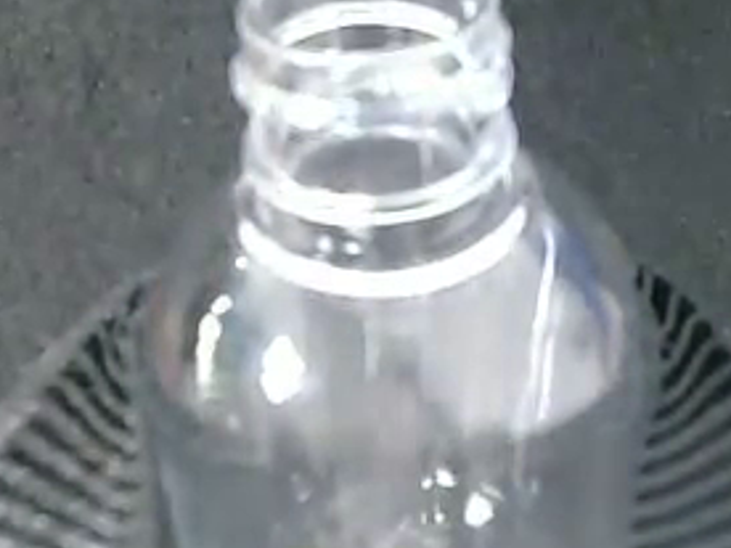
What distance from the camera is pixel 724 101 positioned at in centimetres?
19.0

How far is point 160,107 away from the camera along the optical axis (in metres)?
0.208

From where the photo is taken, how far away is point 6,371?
212 millimetres

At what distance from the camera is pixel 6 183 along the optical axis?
0.698 ft

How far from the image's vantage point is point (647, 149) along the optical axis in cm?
19.3

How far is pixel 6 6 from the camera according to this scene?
8.38 inches

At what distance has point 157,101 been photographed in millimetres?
208
